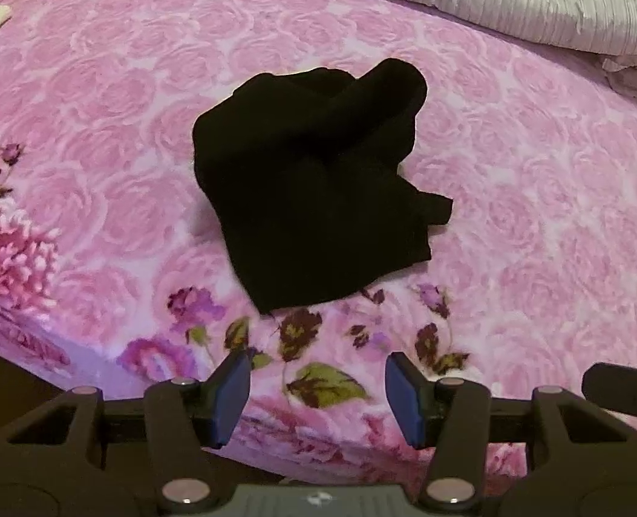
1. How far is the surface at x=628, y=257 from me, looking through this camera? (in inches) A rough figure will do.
23 inches
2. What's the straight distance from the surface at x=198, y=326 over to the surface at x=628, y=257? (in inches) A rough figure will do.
25 inches
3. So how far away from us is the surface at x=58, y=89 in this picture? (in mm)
622 millimeters
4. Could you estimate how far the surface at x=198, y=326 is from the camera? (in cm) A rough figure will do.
47 centimeters
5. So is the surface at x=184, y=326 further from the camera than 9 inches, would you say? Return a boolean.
true
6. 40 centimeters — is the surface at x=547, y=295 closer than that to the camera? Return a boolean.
false
